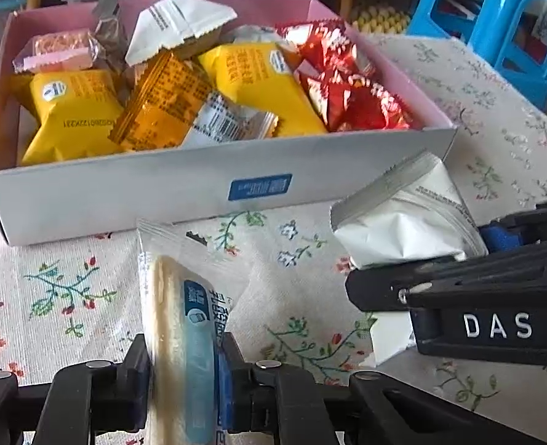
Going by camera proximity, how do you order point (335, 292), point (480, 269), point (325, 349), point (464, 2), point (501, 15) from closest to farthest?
point (480, 269), point (325, 349), point (335, 292), point (501, 15), point (464, 2)

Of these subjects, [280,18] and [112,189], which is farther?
[280,18]

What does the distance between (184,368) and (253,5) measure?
0.319 metres

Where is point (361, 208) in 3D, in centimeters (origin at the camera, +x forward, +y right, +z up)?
(16.4, 3.2, 0.5)

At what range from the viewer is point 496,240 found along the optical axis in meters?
0.199

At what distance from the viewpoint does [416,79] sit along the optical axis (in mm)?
406

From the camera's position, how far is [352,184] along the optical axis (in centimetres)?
25.1

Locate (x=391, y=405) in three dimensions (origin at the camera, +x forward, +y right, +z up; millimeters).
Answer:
(85, 25, -36)

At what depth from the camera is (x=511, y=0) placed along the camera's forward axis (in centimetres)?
88.5

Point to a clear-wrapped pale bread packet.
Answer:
(178, 337)

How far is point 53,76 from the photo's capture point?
8.91 inches

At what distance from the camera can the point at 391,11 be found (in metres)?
1.379

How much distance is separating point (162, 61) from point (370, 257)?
12.7cm

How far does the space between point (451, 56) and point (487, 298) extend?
0.462 m

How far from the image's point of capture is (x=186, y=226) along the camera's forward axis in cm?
22.2

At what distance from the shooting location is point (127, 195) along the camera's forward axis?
0.196 metres

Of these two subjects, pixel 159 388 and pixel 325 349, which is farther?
pixel 325 349

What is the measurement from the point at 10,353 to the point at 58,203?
69 millimetres
